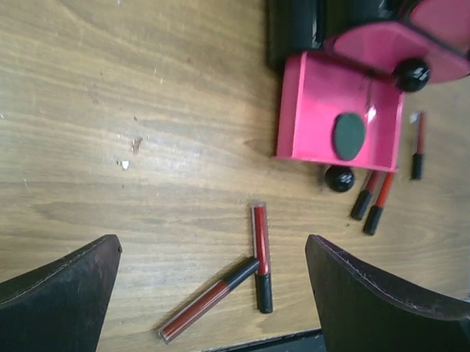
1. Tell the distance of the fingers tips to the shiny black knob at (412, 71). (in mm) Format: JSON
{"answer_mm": 245}
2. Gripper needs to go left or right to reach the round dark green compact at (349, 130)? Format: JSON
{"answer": "right"}
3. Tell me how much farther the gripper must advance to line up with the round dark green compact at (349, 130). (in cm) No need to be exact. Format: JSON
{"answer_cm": 21}
